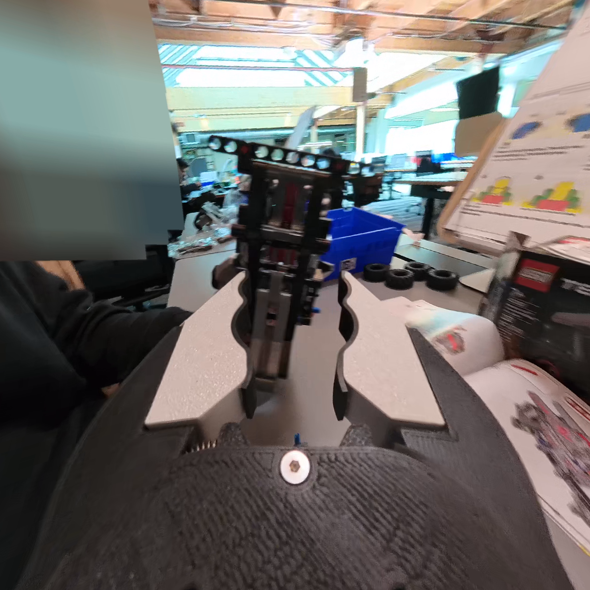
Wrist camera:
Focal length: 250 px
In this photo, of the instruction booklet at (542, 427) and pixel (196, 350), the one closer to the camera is pixel (196, 350).
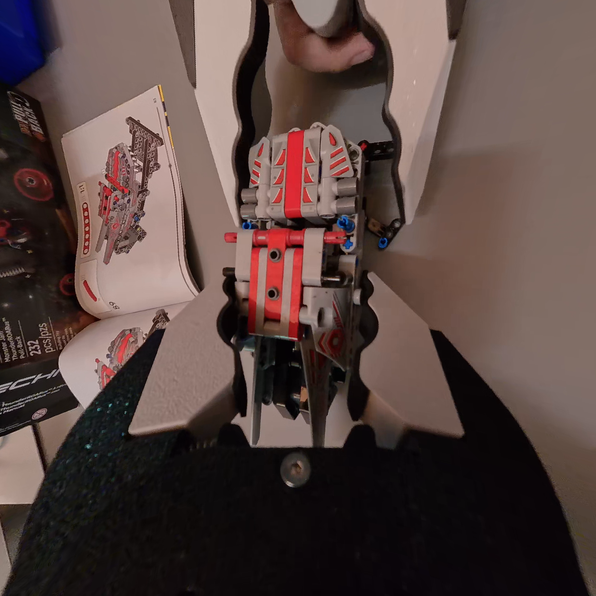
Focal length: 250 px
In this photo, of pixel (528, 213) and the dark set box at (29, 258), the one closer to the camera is pixel (528, 213).
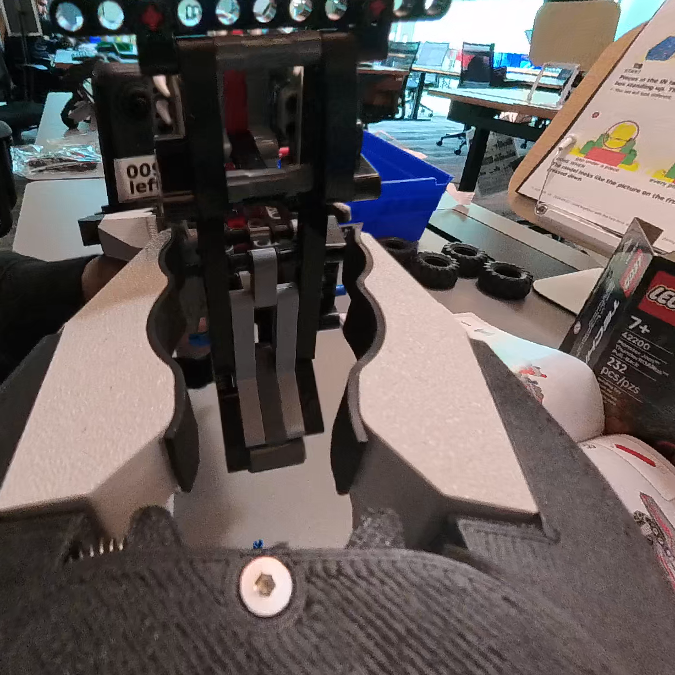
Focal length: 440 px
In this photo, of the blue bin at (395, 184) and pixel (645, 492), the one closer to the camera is pixel (645, 492).
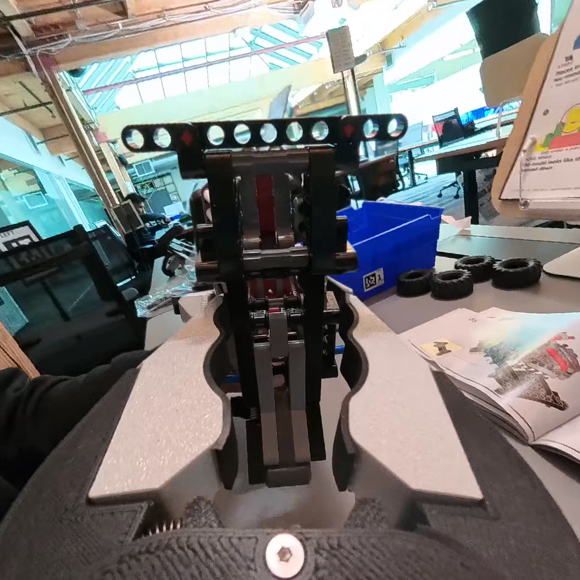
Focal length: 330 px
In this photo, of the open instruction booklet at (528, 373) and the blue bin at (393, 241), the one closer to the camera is the open instruction booklet.
